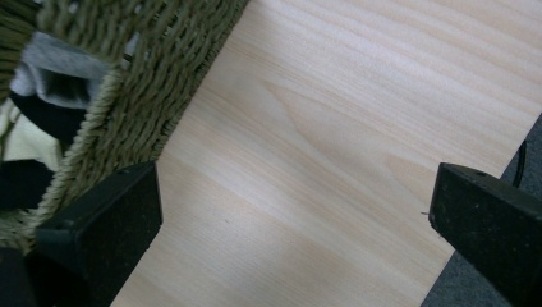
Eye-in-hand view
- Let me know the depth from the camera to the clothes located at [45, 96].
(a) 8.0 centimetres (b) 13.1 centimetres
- b
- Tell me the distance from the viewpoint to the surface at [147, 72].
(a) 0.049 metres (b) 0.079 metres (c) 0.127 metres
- c
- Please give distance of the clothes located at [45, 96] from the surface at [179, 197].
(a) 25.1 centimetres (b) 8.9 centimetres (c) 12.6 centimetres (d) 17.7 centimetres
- b
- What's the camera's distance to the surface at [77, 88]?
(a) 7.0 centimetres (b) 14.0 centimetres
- b
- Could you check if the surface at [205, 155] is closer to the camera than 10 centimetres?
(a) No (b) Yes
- a
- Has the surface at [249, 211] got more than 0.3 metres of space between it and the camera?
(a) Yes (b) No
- b
